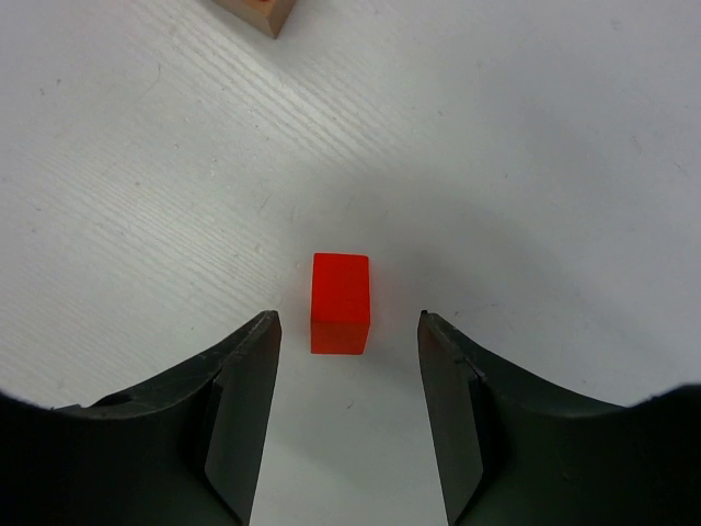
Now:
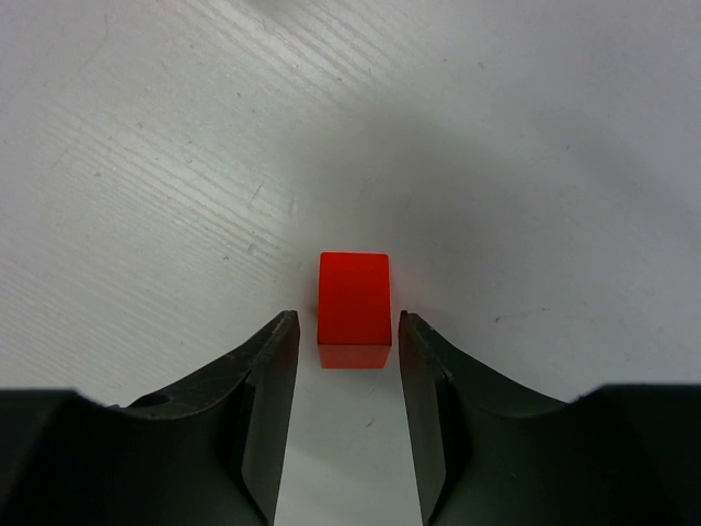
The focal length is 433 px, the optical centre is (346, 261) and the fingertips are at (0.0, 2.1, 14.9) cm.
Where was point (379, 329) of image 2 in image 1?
[360, 318]
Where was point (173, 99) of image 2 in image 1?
[205, 127]
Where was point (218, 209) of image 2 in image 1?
[233, 215]
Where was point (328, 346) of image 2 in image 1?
[317, 333]
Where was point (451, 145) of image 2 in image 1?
[419, 172]
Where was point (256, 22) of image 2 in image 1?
[274, 74]
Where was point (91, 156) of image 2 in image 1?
[134, 168]
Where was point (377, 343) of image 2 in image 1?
[358, 330]
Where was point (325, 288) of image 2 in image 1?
[317, 282]
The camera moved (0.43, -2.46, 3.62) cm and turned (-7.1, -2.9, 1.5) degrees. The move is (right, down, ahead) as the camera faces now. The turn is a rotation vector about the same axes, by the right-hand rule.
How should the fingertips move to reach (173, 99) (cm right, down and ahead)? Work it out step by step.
Same point in image 1: (205, 127)
Lens distortion: small
With the camera's turn undone = (205, 127) rotated by (7.1, 2.9, -1.5) degrees = (219, 72)
Parallax in x = 219 − 173 = 46 px
Pixels from centre = 219 − 346 = -127 px
Depth = (focal length × move right − pixels from centre × move ahead) / parallax = (433 × 0.43 − (-127) × 3.62) / 46 = (186.19 − (-459.74)) / 46 = 645.93 / 46 = 14.0 cm
Right of the camera = (x − centre x) × depth / focal length = (173 − 346) × 14.0 / 433 = -5.6 cm
Down from the camera = (y − centre y) × depth / focal length = (99 − 261) × 14.0 / 433 = -5.2 cm
Offset = (right, down, depth) − fingertips = (-5.6, -5.2, 14.0) − (0.0, 2.1, 14.9) = (-5.6, -7.3, -0.9) cm
Between the fingers? no
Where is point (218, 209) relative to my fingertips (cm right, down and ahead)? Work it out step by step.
Same point in image 1: (233, 215)
Lens distortion: small
With the camera's turn undone = (233, 215) rotated by (7.1, 2.9, -1.5) degrees = (252, 163)
Parallax in y = 163 − 209 = -46 px
Pixels from centre = 163 − 261 = -98 px
Depth = (focal length × move down − pixels from centre × move ahead) / parallax = (433 × (-2.46) − (-98) × 3.62) / (-46) = (-1065.18 − (-354.76)) / (-46) = -710.42 / (-46) = 15.4 cm
Right of the camera = (x − centre x) × depth / focal length = (218 − 346) × 15.4 / 433 = -4.6 cm
Down from the camera = (y − centre y) × depth / focal length = (209 − 261) × 15.4 / 433 = -1.8 cm
Offset = (right, down, depth) − fingertips = (-4.6, -1.8, 15.4) − (0.0, 2.1, 14.9) = (-4.6, -3.9, 0.5) cm
Between the fingers? no
